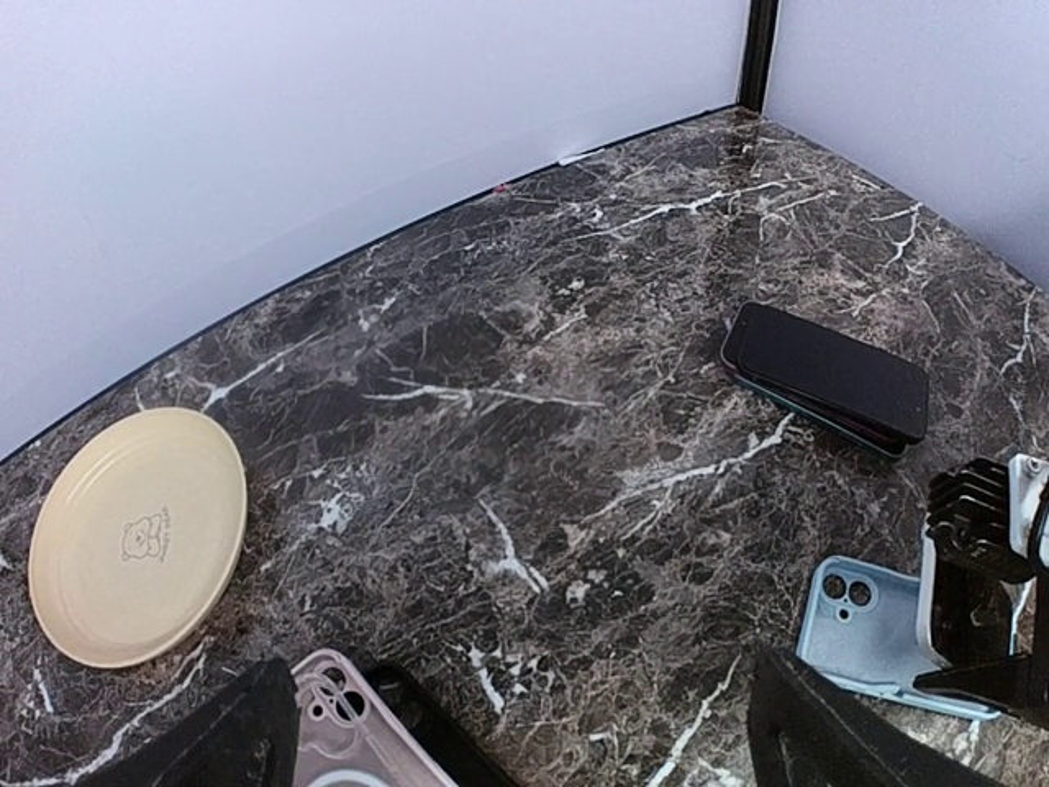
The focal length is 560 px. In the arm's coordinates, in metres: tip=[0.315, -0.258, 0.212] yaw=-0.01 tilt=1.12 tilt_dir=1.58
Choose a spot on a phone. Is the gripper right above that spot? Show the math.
Phone: at (864, 389)
Going straight down, the gripper lands at: (545, 755)
Offset right in the image ≈ 0.232 m
Offset up in the image ≈ 0.199 m
Image right, in the arm's axes = (cos(yaw), sin(yaw)) = (cos(-0.01), sin(-0.01)) = (1.000, -0.010)
Image up, in the arm's axes = (-sin(yaw), cos(yaw)) = (0.010, 1.000)
Move = offset right · image right + offset up · image up = 0.232 · (1.000, -0.010) + 0.199 · (0.010, 1.000) = (0.234, 0.197) m
Goal = tip + move = (0.315, -0.258) + (0.234, 0.197) = (0.549, -0.061) m
Distance to move = √(0.234² + 0.197²) = 0.306 m
Lined up (within 0.02 m)? 0.306 ≥ 0.02, so no
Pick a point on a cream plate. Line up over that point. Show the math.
Cream plate: at (140, 523)
Going straight down, the gripper lands at: (545, 755)
Offset right in the image ≈ -0.282 m
Offset up in the image ≈ 0.131 m
Image right, in the arm's axes = (cos(yaw), sin(yaw)) = (cos(-0.01), sin(-0.01)) = (1.000, -0.010)
Image up, in the arm's axes = (-sin(yaw), cos(yaw)) = (0.010, 1.000)
Move = offset right · image right + offset up · image up = -0.282 · (1.000, -0.010) + 0.131 · (0.010, 1.000) = (-0.281, 0.134) m
Goal = tip + move = (0.315, -0.258) + (-0.281, 0.134) = (0.034, -0.124) m
Distance to move = √((-0.281)² + 0.134²) = 0.311 m
Lined up before the move (within 0.02 m)? 0.311 ≥ 0.02, so no
